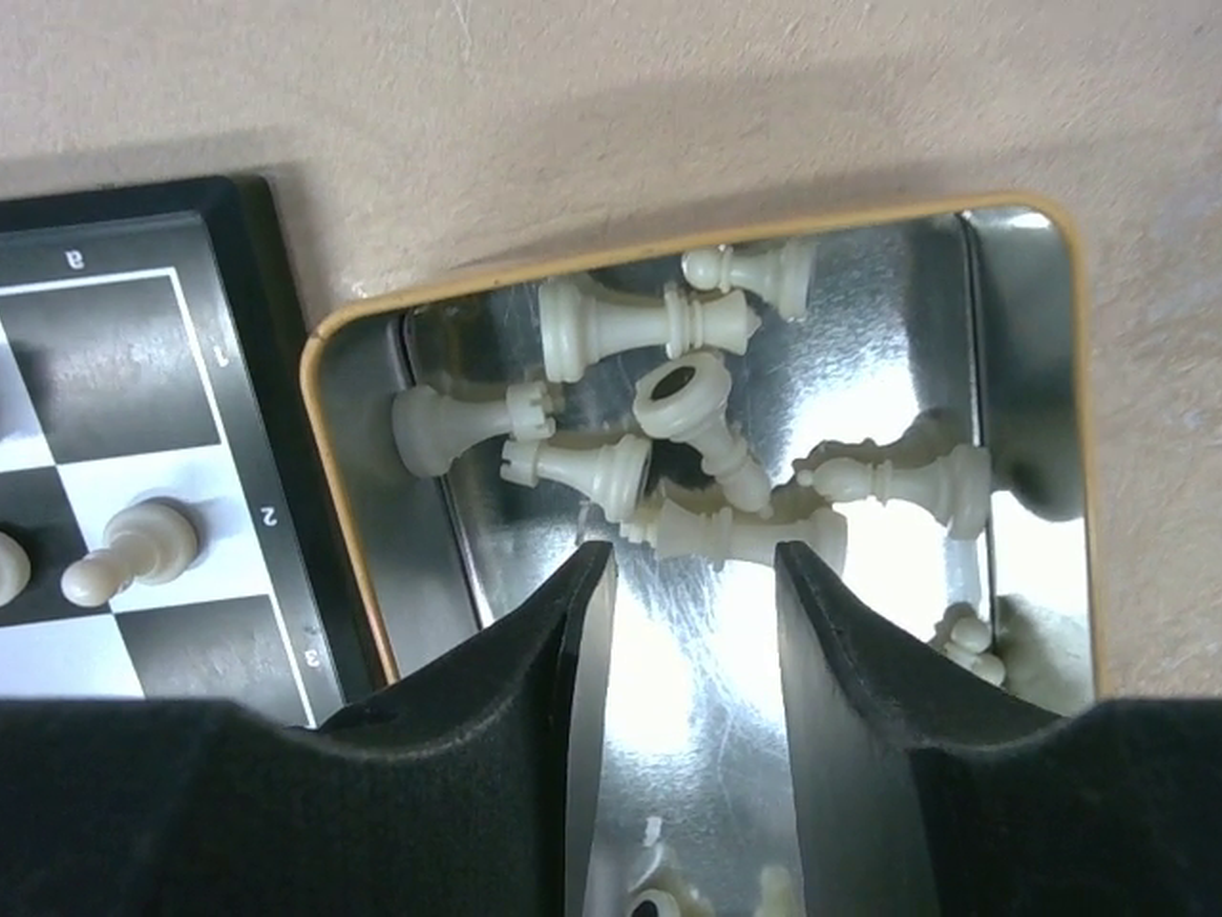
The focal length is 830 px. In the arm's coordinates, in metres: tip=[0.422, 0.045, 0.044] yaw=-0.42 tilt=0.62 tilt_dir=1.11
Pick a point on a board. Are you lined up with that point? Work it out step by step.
Board: at (100, 304)
Where the gripper would land, going straight down: (693, 538)
Offset right in the picture ≈ -0.105 m
Offset up in the picture ≈ 0.045 m
Picture right, in the arm's axes = (cos(yaw), sin(yaw)) = (cos(-0.42), sin(-0.42)) = (0.913, -0.408)
Picture up, in the arm's axes = (-sin(yaw), cos(yaw)) = (0.408, 0.913)
Move = offset right × picture right + offset up × picture up = -0.105 × (0.913, -0.408) + 0.045 × (0.408, 0.913) = (-0.078, 0.084) m
Goal = tip + move = (0.422, 0.045) + (-0.078, 0.084) = (0.344, 0.129) m
Length of the move = √((-0.078)² + 0.084²) = 0.115 m
Lined up (within 0.02 m)? 0.115 ≥ 0.02, so no
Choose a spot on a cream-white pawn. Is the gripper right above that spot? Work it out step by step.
Cream-white pawn: at (149, 535)
Where the gripper would land, going straight down: (693, 538)
Offset right in the picture ≈ -0.101 m
Offset up in the picture ≈ 0.003 m
Picture right, in the arm's axes = (cos(yaw), sin(yaw)) = (cos(-0.42), sin(-0.42)) = (0.913, -0.408)
Picture up, in the arm's axes = (-sin(yaw), cos(yaw)) = (0.408, 0.913)
Move = offset right × picture right + offset up × picture up = -0.101 × (0.913, -0.408) + 0.003 × (0.408, 0.913) = (-0.091, 0.044) m
Goal = tip + move = (0.422, 0.045) + (-0.091, 0.044) = (0.331, 0.089) m
Length of the move = √((-0.091)² + 0.044²) = 0.101 m
Lined up (within 0.02 m)? 0.101 ≥ 0.02, so no
